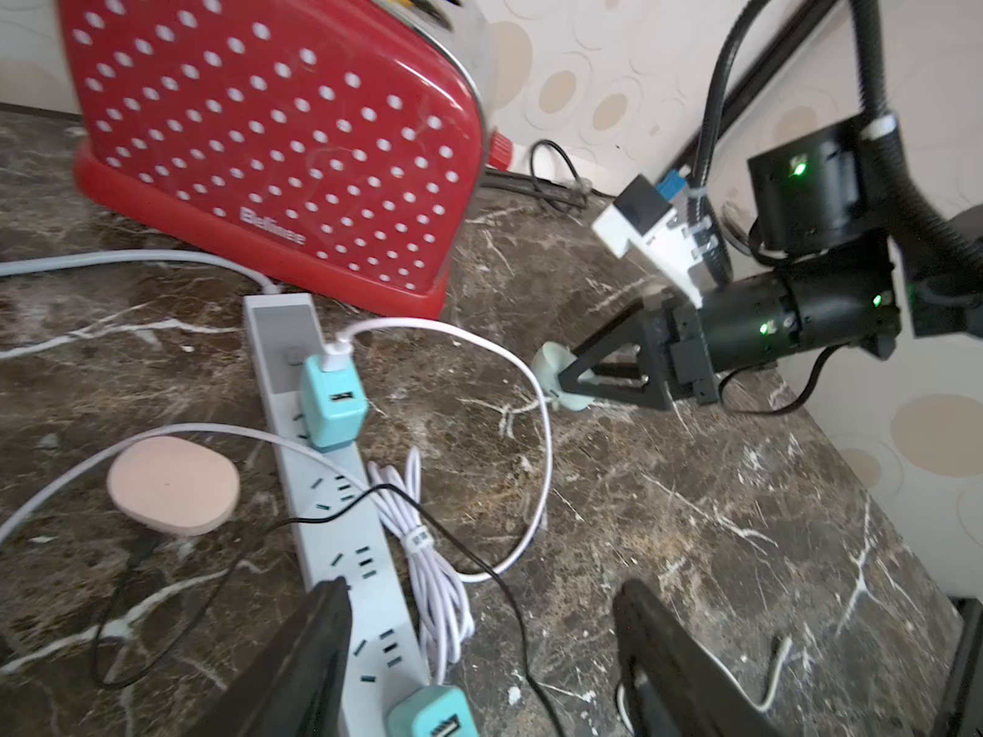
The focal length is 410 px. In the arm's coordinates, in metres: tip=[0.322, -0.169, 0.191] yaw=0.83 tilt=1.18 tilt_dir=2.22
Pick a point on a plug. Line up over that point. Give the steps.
Plug: at (334, 405)
Where the gripper would land: (342, 668)
Offset right in the image ≈ -0.039 m
Offset up in the image ≈ 0.103 m
Image right, in the arm's axes = (cos(yaw), sin(yaw)) = (cos(0.83), sin(0.83)) = (0.675, 0.738)
Image up, in the arm's axes = (-sin(yaw), cos(yaw)) = (-0.738, 0.675)
Move = offset right × image right + offset up × image up = -0.039 × (0.675, 0.738) + 0.103 × (-0.738, 0.675) = (-0.102, 0.041) m
Target = tip + move = (0.322, -0.169) + (-0.102, 0.041) = (0.220, -0.128) m
Length of the move = √((-0.102)² + 0.041²) = 0.110 m
Lined up already (within 0.02 m)? 0.110 ≥ 0.02, so no
